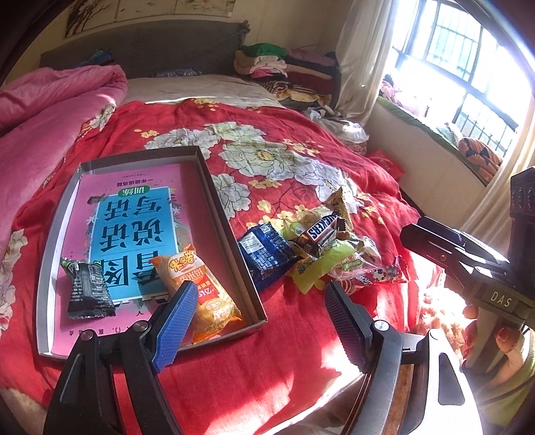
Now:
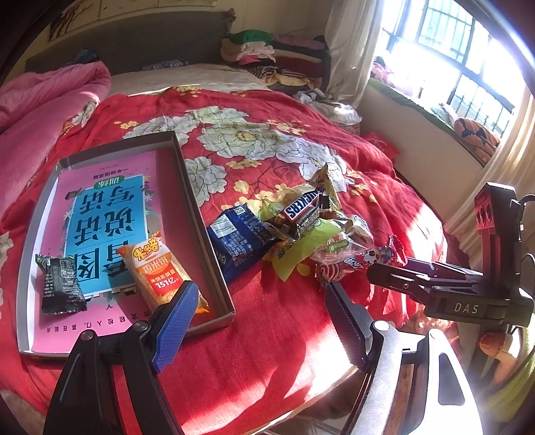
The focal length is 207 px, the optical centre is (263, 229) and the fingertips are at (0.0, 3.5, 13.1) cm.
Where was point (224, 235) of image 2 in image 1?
[253, 251]
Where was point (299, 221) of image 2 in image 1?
[320, 241]
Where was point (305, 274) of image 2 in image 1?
[321, 288]
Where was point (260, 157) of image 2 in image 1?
[280, 177]
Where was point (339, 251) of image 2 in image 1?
[353, 269]
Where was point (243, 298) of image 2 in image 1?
[269, 308]
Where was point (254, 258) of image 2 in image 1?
[279, 273]
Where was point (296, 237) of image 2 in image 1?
[317, 256]
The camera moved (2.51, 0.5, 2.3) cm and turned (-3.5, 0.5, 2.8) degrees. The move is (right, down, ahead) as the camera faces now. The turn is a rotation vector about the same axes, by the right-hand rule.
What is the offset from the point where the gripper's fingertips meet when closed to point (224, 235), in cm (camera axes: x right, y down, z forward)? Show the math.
Same point in image 1: (253, 251)
Lens distortion: small
Corrected for the turn = (253, 251) rotated by (3.5, -0.5, -2.8) degrees = (252, 239)
Shift in x = 252 − 224 = 28 px
Pixels from centre = 252 − 263 = -11 px
Depth = (focal length × move right − pixels from centre × move ahead) / shift = (207 × 2.51 − (-11) × 2.3) / 28 = (519.57 − (-25.3)) / 28 = 544.87 / 28 = 19.5 cm
Right of the camera = (x − centre x) × depth / focal length = (224 − 263) × 19.5 / 207 = -3.7 cm
Down from the camera = (y − centre y) × depth / focal length = (235 − 229) × 19.5 / 207 = 0.6 cm
From the fingertips = (right, down, depth) − fingertips = (-3.7, 0.6, 19.5) − (0.0, 3.5, 13.1) = (-3.7, -2.9, 6.4) cm
Is that point where the fingertips would close? no
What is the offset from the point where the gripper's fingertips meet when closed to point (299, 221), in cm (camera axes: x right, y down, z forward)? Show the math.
Same point in image 1: (320, 241)
Lens distortion: too large to triangulate
Depth ≈ 19.0 cm
Right of the camera = (x − centre x) × depth / focal length = (299 − 263) × 19.0 / 207 = 3.3 cm
Down from the camera = (y − centre y) × depth / focal length = (221 − 229) × 19.0 / 207 = -0.7 cm
From the fingertips = (right, down, depth) − fingertips = (3.3, -0.7, 19.0) − (0.0, 3.5, 13.1) = (3.3, -4.2, 5.9) cm
Is that point where the fingertips would close? no
